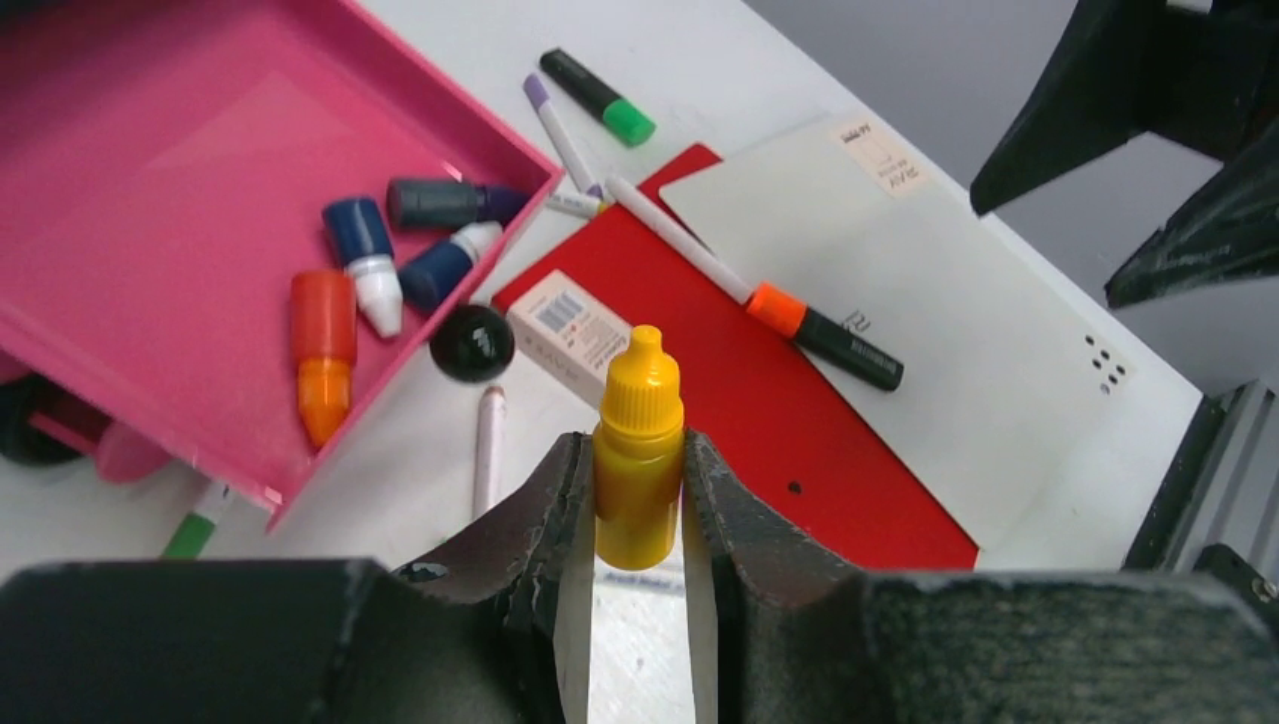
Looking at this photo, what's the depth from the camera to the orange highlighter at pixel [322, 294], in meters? 0.217m.
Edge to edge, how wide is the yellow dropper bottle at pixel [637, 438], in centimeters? 1.8cm.
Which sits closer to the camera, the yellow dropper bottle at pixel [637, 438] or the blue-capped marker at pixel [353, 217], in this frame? The yellow dropper bottle.
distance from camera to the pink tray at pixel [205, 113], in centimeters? 23.8cm.
